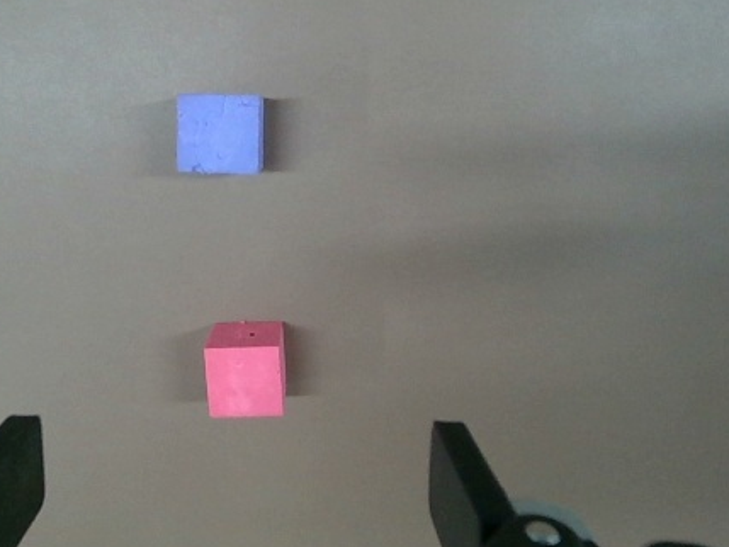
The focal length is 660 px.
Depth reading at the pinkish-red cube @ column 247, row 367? The scene depth at the pinkish-red cube @ column 247, row 367 is 520 mm.
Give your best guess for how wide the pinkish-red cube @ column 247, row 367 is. The pinkish-red cube @ column 247, row 367 is roughly 65 mm across.
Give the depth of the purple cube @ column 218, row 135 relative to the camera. In camera coordinates, the purple cube @ column 218, row 135 has a depth of 491 mm.
